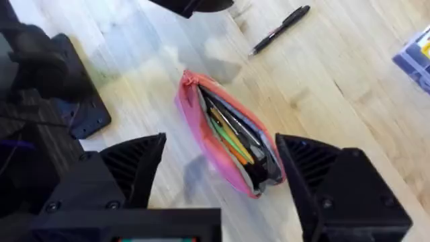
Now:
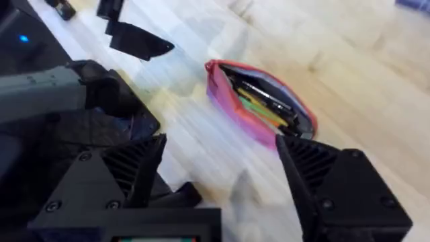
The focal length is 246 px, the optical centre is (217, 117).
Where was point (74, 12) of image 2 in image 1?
out of view
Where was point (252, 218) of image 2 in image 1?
out of view
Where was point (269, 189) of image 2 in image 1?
hidden
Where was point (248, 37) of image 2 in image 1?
[236, 47]
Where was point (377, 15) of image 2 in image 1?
[372, 67]
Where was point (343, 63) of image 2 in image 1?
[326, 109]
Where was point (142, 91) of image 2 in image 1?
[97, 74]
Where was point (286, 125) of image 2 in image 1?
[252, 162]
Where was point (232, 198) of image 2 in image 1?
hidden
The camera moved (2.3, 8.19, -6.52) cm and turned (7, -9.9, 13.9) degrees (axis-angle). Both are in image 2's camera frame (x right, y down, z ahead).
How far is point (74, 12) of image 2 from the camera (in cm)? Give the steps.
Same point in image 1: out of view, so can't triangulate
Estimated depth ~ 67.5 cm
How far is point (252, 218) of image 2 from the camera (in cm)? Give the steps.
Same point in image 1: out of view, so can't triangulate
Estimated depth ~ 44.6 cm
